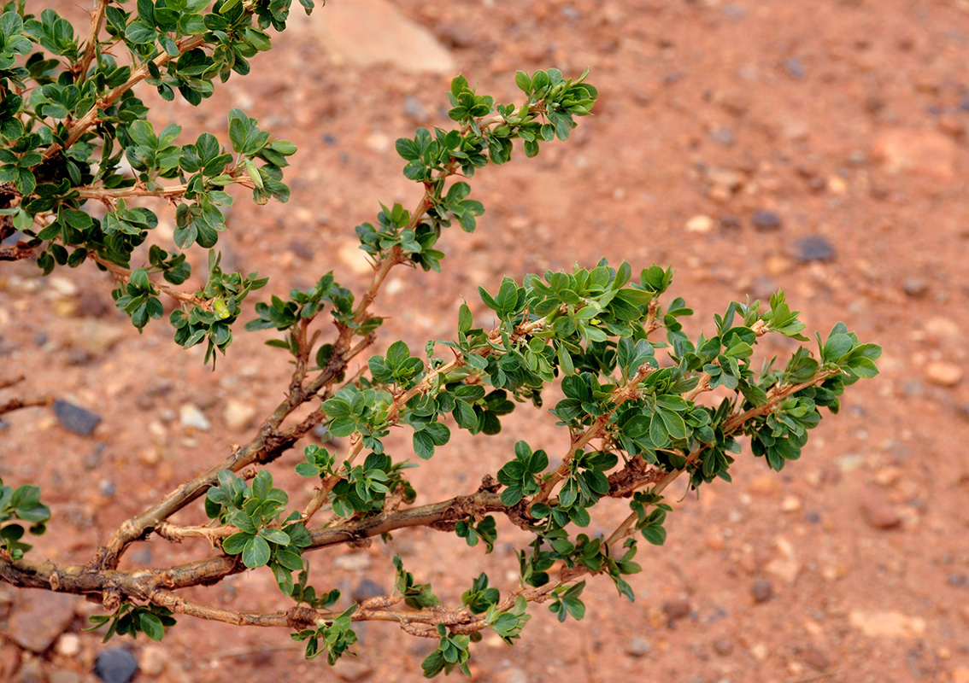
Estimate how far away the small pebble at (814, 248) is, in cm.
456.6
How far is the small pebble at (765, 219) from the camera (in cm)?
464.8
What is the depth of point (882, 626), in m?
3.35
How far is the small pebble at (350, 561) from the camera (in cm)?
329.1
